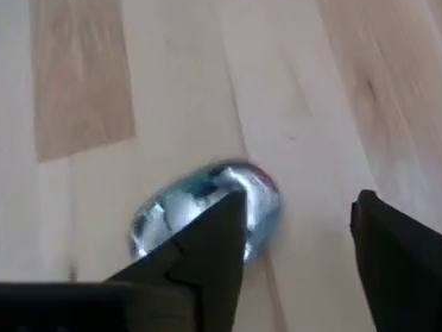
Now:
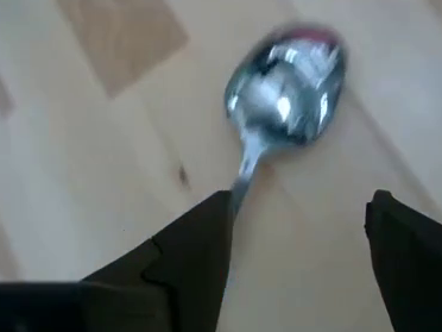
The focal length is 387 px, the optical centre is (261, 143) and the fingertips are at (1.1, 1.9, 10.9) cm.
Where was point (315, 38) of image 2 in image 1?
[261, 176]
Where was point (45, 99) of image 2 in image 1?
out of view
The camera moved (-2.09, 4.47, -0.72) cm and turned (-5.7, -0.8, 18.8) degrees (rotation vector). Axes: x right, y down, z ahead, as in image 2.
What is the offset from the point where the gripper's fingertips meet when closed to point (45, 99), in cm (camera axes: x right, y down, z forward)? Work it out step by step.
Match in image 1: out of view, so can't triangulate
Estimated depth: about 19.1 cm
Right of the camera = (x - centre x) * depth / focal length = (45 - 261) * 19.1 / 387 = -10.7 cm
Down from the camera = (y - centre y) * depth / focal length = (99 - 143) * 19.1 / 387 = -2.2 cm
From the fingertips = (right, down, depth) - fingertips = (-10.7, -2.2, 19.1) - (1.1, 1.9, 10.9) = (-11.8, -4.1, 8.2) cm
Is that point where the fingertips would close? no
